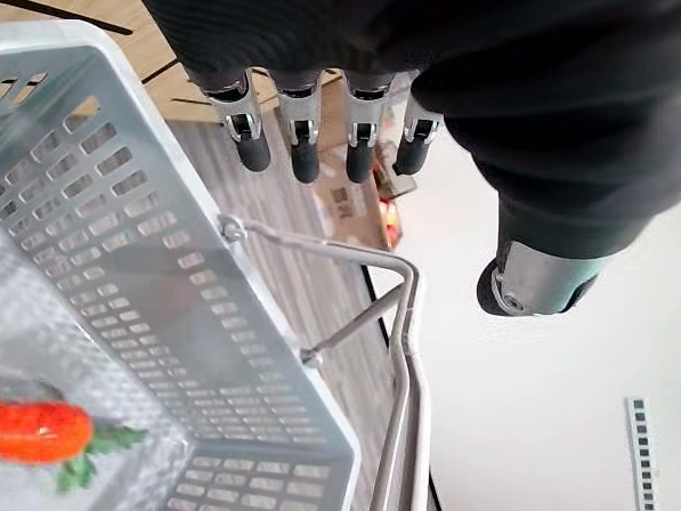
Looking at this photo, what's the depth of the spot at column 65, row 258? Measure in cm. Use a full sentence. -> Looking through the camera, the spot at column 65, row 258 is about 31 cm away.
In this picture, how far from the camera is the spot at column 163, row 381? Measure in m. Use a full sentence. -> The estimated depth of the spot at column 163, row 381 from the camera is 0.36 m.
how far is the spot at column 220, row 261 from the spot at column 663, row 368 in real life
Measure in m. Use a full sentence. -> The 3D distance between the spot at column 663, row 368 and the spot at column 220, row 261 comes to 2.02 m.
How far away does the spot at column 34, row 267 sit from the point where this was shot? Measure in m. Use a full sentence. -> The camera is separated from the spot at column 34, row 267 by 0.32 m.
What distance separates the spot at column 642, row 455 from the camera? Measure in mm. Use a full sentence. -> The spot at column 642, row 455 is at a depth of 1584 mm.
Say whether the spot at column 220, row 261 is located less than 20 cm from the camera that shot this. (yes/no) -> No
